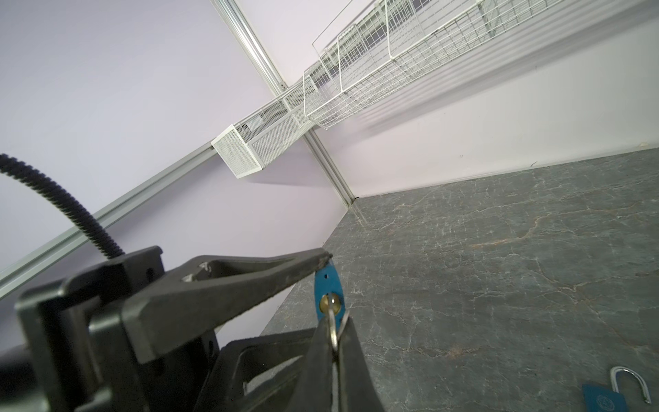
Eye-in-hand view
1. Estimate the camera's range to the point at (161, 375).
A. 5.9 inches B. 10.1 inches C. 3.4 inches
C
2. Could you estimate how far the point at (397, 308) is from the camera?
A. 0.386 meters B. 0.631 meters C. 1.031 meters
A
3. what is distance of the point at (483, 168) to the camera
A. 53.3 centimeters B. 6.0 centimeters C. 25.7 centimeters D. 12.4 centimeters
A
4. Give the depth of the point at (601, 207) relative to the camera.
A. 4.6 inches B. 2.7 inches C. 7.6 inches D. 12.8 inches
D
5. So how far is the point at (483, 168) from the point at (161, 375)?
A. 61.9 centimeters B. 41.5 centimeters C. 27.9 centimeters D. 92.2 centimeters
A
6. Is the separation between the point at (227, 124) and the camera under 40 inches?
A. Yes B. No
A
